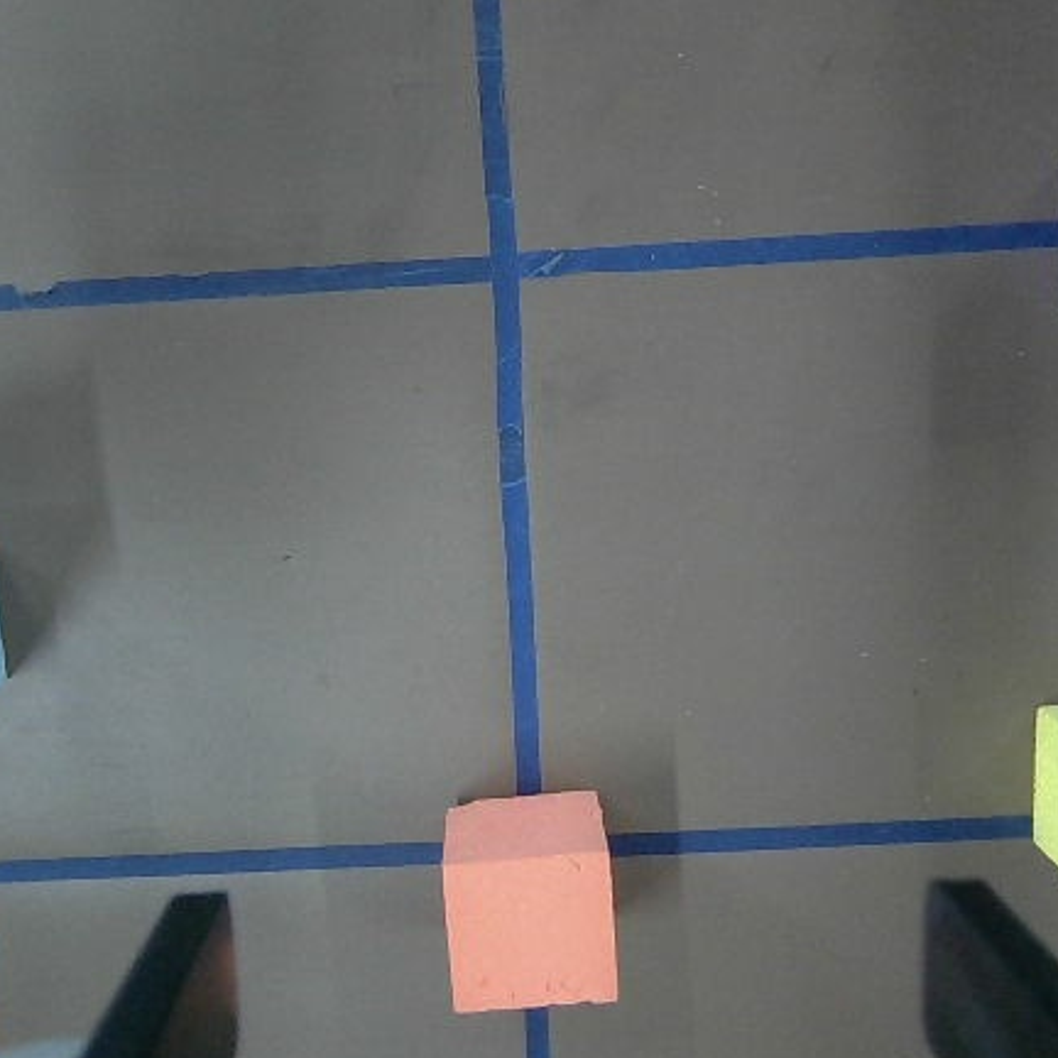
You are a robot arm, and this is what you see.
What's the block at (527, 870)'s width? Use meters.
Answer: About 0.059 meters across.
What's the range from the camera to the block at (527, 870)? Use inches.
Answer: 16.1 inches from the camera.
